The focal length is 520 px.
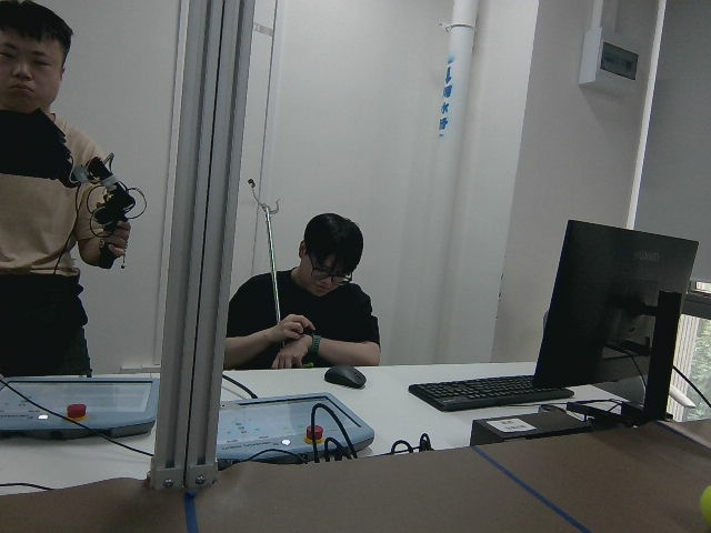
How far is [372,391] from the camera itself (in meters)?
1.245

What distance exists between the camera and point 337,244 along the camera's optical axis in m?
1.587

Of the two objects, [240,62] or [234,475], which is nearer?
[240,62]

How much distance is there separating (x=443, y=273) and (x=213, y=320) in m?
2.197

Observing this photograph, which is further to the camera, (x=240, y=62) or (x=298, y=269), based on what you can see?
(x=298, y=269)

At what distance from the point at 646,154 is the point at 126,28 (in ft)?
8.428

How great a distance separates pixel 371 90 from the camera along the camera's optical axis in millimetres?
2679

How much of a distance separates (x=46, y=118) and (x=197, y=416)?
773 millimetres

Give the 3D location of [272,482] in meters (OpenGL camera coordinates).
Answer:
(-0.094, -0.243, -0.586)

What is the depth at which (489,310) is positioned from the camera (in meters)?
2.377

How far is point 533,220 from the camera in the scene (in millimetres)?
2380

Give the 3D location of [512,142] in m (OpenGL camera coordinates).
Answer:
(0.709, 0.569, -2.327)

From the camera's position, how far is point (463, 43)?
251.2 centimetres

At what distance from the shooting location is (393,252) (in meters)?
2.859

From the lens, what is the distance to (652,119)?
263.6cm

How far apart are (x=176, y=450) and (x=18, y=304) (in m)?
1.060

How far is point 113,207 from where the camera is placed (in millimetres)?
1124

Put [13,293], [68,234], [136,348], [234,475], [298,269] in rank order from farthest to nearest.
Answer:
[136,348] > [298,269] > [68,234] > [13,293] > [234,475]

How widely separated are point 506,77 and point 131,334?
209.3cm

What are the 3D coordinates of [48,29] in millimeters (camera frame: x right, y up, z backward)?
(-784, 612, -1309)

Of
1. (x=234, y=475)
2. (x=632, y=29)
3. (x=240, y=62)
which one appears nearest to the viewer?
(x=240, y=62)

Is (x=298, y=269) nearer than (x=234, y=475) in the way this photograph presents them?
No

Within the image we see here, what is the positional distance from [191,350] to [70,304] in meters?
1.088
